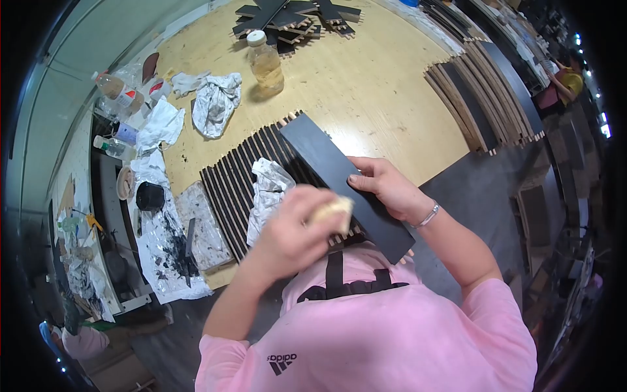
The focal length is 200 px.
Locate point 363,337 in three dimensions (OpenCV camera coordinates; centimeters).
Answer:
(5.9, 16.8, 17.9)

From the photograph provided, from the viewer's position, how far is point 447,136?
477 mm

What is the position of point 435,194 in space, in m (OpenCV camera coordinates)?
(0.925, 0.025, 1.309)

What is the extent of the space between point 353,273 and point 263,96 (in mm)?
501

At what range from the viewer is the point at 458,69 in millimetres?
405

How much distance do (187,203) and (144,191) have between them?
22.1 centimetres

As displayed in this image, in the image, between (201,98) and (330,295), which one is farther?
(201,98)

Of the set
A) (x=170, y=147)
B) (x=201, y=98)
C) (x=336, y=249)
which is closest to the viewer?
(x=336, y=249)

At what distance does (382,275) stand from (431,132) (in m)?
0.411

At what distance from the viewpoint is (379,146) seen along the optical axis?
48.2 centimetres

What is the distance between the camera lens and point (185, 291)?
46.8 centimetres

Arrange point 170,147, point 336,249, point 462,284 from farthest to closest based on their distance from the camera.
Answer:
1. point 170,147
2. point 336,249
3. point 462,284

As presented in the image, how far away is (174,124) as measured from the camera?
51.4 cm

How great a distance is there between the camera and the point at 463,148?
0.467 m

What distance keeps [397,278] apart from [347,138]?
1.135ft

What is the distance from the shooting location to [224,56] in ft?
1.793

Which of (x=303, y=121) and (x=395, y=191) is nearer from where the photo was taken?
(x=395, y=191)

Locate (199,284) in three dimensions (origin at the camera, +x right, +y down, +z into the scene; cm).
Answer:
(-32.5, 27.2, 46.9)

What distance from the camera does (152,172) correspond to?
0.515 m

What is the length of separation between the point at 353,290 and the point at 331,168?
206 millimetres

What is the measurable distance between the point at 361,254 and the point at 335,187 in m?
0.180

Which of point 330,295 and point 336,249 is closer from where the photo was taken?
point 330,295

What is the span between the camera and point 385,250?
0.293 metres
